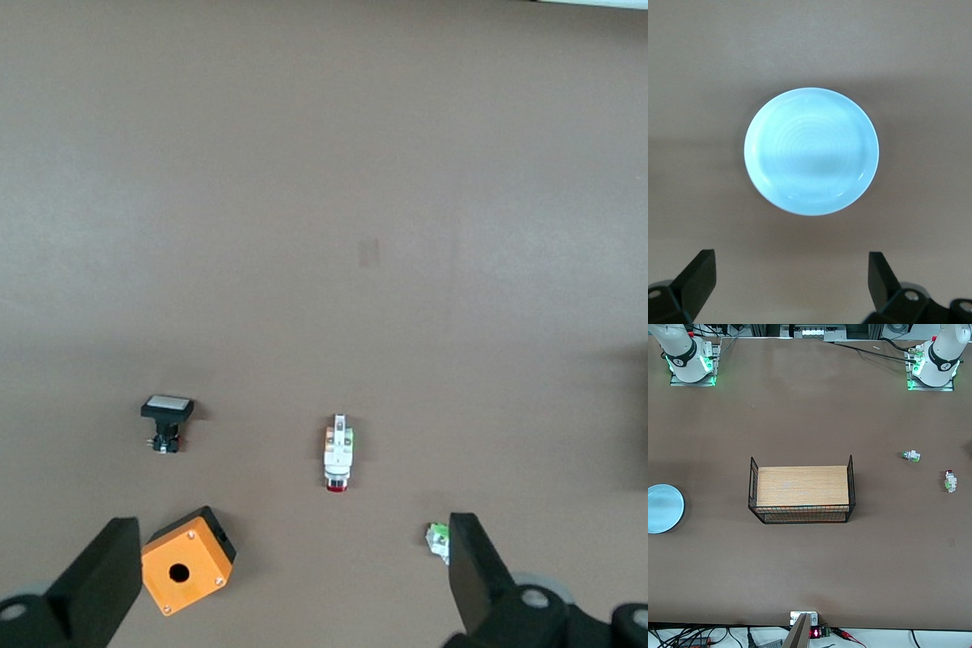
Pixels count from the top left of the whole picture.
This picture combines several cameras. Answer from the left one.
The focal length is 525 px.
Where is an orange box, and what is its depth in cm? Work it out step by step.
Position in the image: (188, 559)
Edge pixels: (166, 528), (206, 595)
Size in the image = √((206 − 166)² + (595 − 528)²) = 78 px
Actual size ≈ 8.3 cm
Distance from the camera = focal length × actual size ÷ size in the image = 525 × 8.3 ÷ 78 = 55.9 cm
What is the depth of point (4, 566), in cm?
61.5
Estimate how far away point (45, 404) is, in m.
0.60
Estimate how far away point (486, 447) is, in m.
0.60
